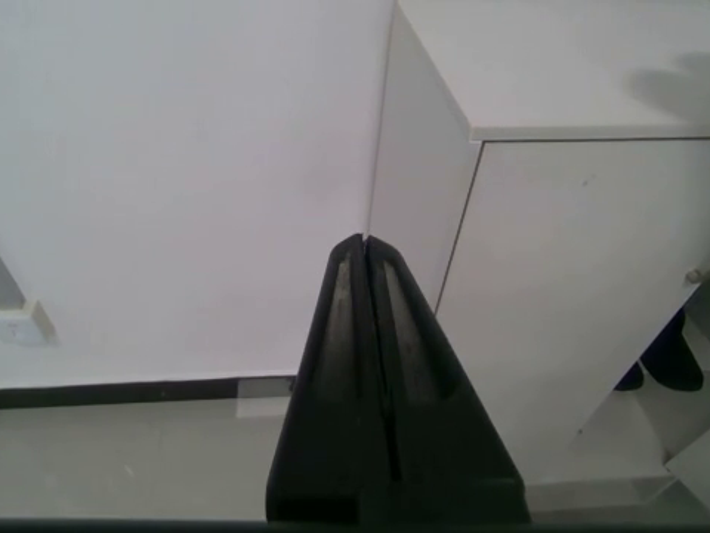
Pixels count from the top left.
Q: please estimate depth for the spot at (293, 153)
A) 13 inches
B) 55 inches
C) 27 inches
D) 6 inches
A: C
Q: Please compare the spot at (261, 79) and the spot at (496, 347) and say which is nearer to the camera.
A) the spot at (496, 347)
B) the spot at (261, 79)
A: A
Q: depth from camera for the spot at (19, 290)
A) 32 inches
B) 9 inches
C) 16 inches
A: A
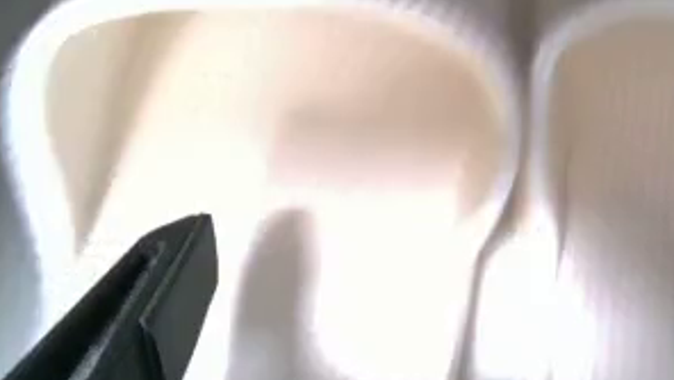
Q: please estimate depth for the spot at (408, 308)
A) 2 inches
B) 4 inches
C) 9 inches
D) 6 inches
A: D
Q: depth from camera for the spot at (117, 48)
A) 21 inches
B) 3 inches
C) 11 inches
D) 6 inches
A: D
